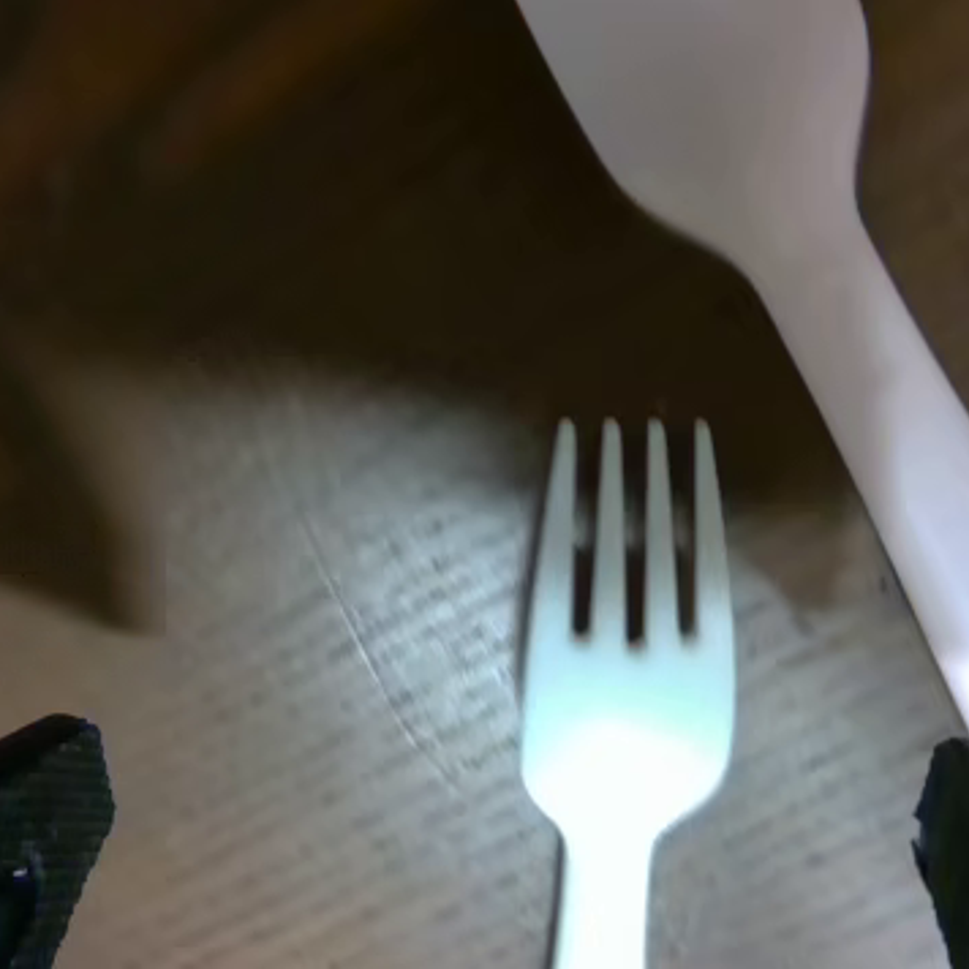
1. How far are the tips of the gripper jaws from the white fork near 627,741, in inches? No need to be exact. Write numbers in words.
One inch.
